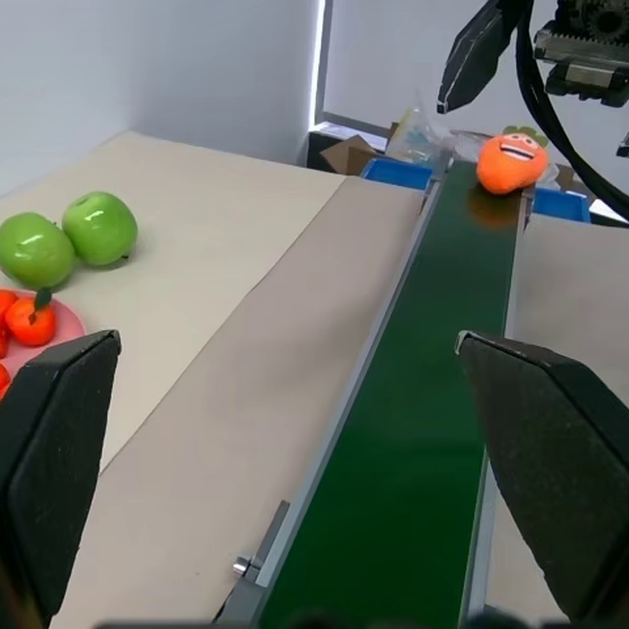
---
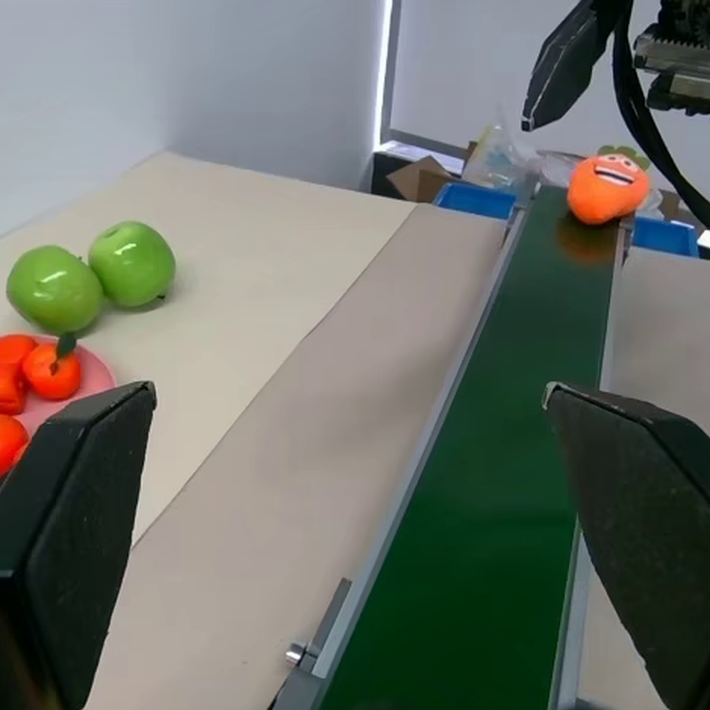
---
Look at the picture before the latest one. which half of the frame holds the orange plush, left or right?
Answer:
right
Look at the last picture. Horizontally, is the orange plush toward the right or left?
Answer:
right
